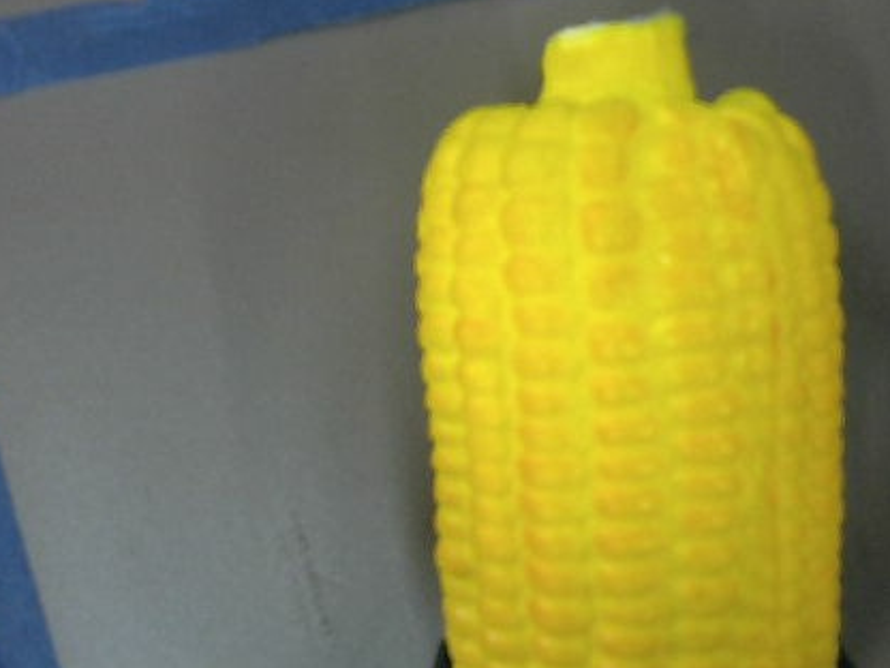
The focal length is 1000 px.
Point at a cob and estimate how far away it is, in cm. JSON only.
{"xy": [632, 322], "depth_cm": 10.5}
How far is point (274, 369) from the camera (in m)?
0.151
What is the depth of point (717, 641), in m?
0.111
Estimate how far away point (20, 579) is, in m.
0.153
